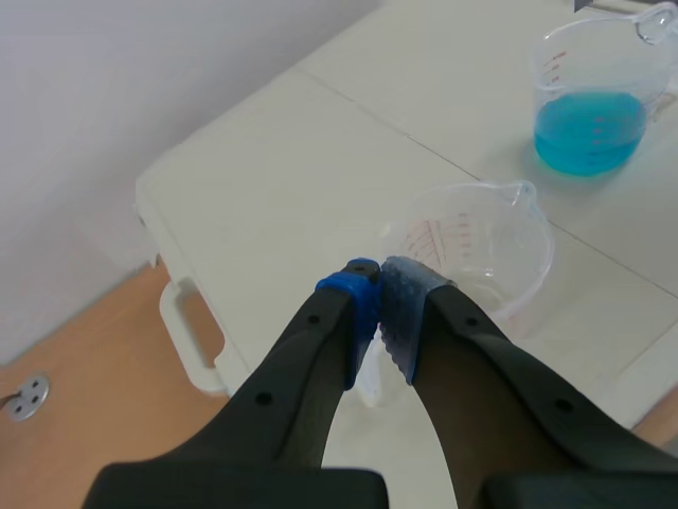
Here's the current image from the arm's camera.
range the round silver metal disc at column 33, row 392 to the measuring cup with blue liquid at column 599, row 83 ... 86.8 centimeters.
